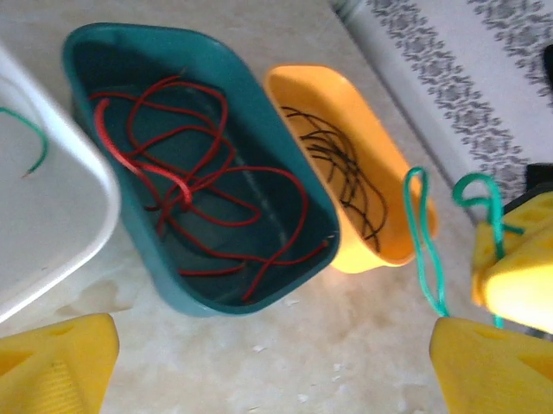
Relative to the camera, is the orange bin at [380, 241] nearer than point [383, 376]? no
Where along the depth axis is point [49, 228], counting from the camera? about 0.229 meters
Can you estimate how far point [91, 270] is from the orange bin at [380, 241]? about 0.314 meters
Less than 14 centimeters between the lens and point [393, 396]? no
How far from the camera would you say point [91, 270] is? about 0.234 meters
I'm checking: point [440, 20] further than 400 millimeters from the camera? yes
